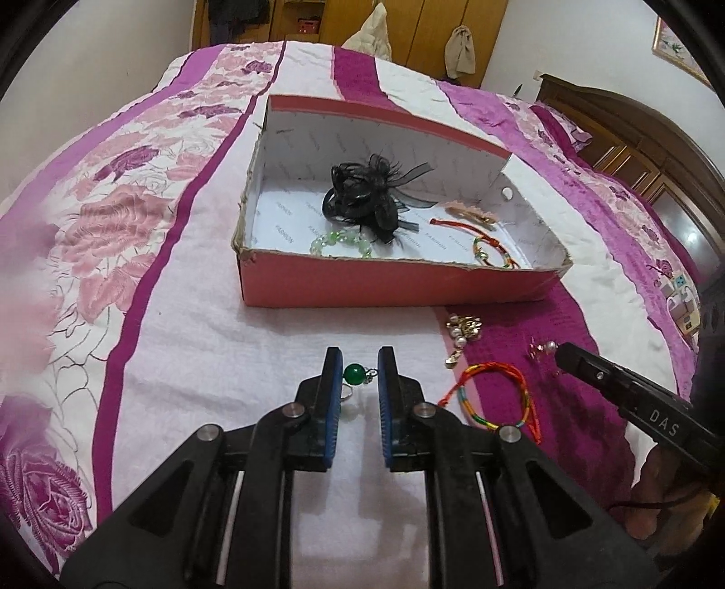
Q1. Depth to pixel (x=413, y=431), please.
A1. 71 millimetres

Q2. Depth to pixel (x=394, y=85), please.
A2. 843 millimetres

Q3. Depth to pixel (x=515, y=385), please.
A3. 158 millimetres

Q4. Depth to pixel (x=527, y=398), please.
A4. 149 millimetres

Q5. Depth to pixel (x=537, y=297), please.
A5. 218 millimetres

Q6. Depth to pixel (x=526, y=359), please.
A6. 176 millimetres

